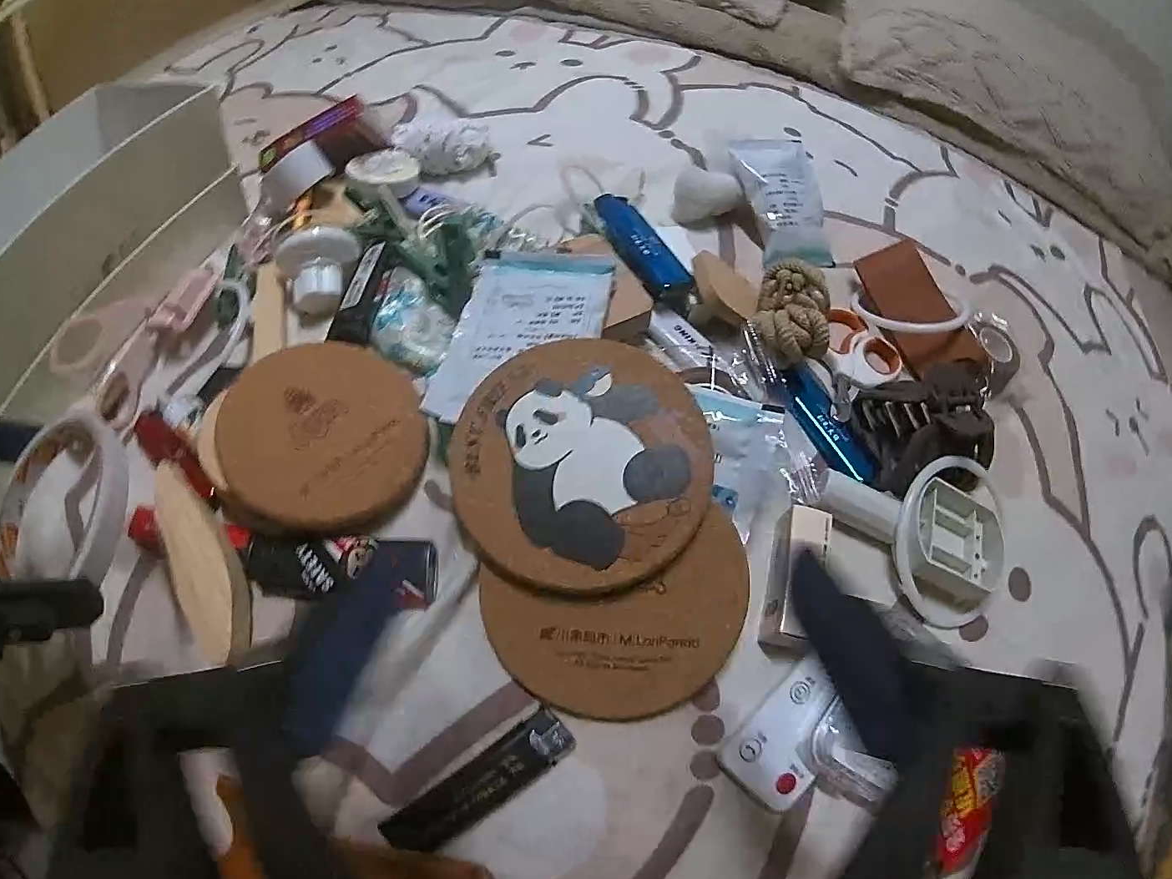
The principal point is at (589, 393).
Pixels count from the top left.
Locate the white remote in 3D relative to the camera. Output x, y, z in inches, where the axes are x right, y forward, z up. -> (2.4, 5.9, -5.0)
